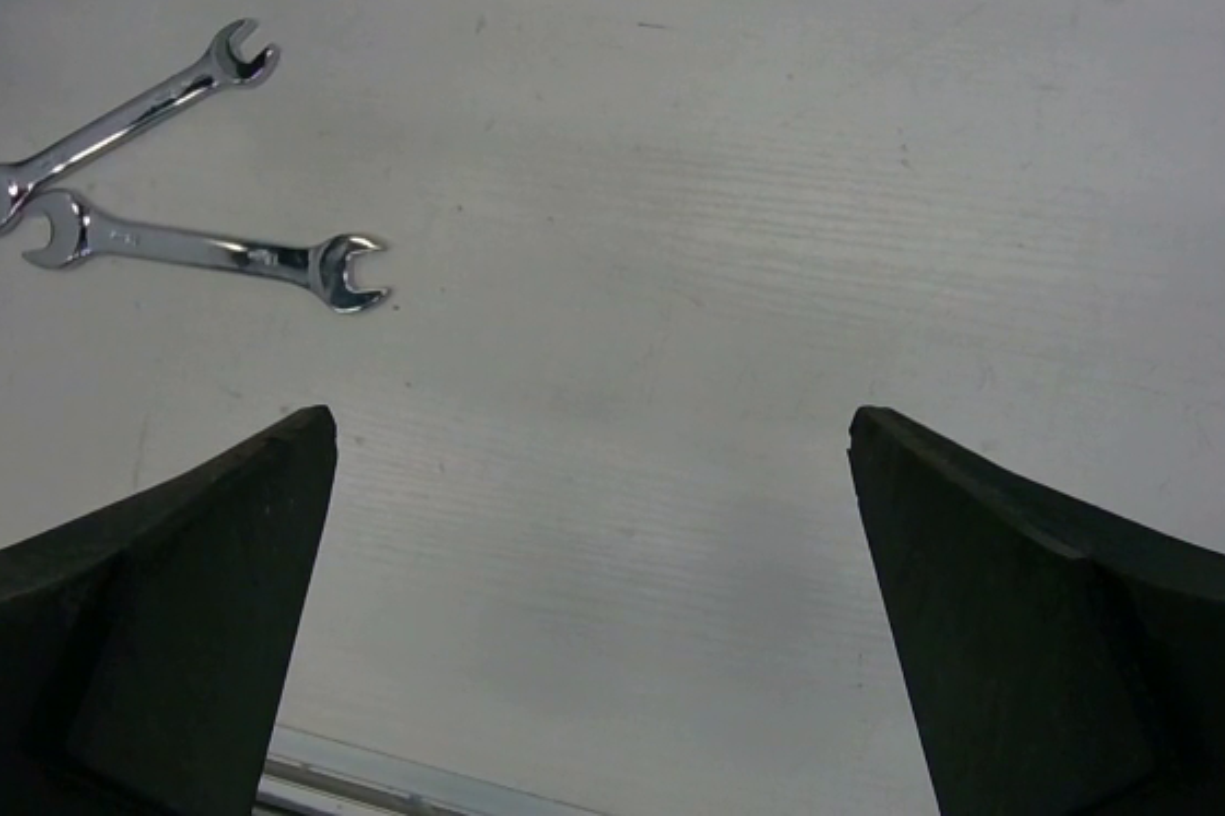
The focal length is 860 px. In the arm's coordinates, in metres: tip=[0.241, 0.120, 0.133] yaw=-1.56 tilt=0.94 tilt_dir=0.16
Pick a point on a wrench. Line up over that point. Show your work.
Wrench: pixel (7, 182)
Spot straight below the gripper: (677, 402)
Error right in the image: about -0.267 m
Error up in the image: about 0.089 m
Image right, in the arm's axes = (cos(yaw), sin(yaw)) = (cos(-1.56), sin(-1.56)) = (0.011, -1.000)
Image up, in the arm's axes = (-sin(yaw), cos(yaw)) = (1.000, 0.011)
Move = error right * image right + error up * image up = -0.267 * (0.011, -1.000) + 0.089 * (1.000, 0.011) = (0.086, 0.268) m
Goal = tip + move = (0.241, 0.120) + (0.086, 0.268) = (0.327, 0.388) m
Distance to move = sqrt(0.086^2 + 0.268^2) = 0.281 m
Lined up before moving (within 0.02 m)? 0.281 >= 0.02, so no
